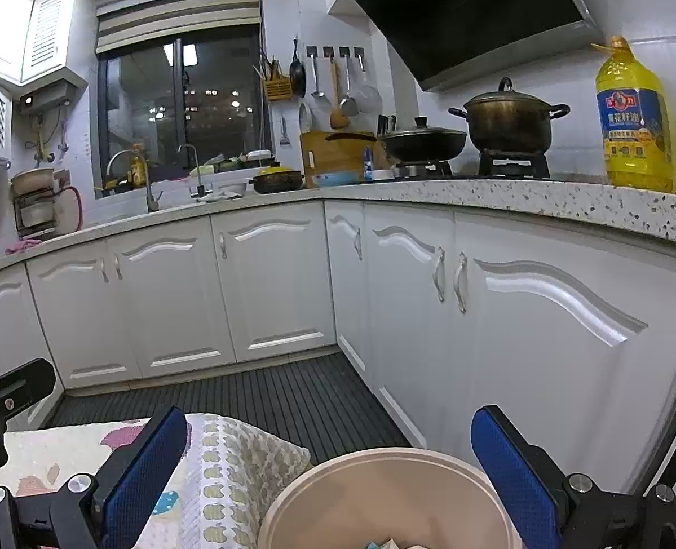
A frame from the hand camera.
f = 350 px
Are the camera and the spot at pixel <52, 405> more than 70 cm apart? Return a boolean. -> True
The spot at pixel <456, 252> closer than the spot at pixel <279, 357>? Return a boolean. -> True
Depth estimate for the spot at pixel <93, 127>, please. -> 150 cm.
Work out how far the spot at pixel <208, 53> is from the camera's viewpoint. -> 171 cm.
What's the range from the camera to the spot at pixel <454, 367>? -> 64 cm.
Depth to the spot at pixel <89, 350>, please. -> 123 cm.
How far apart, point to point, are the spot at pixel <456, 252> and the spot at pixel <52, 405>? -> 166 cm.
